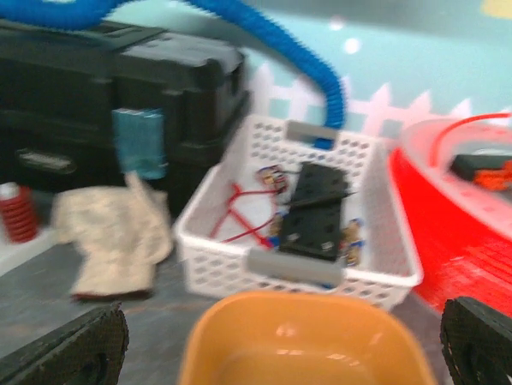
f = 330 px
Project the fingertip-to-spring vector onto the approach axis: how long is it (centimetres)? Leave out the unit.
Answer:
19.8
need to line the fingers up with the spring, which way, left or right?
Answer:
left
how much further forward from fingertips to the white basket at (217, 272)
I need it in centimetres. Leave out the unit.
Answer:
16.3
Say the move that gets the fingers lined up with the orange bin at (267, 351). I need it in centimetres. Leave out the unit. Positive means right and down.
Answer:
[-0.7, +16.2]
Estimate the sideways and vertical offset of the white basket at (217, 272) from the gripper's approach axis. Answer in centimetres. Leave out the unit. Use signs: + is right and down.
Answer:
[-5.1, +11.2]
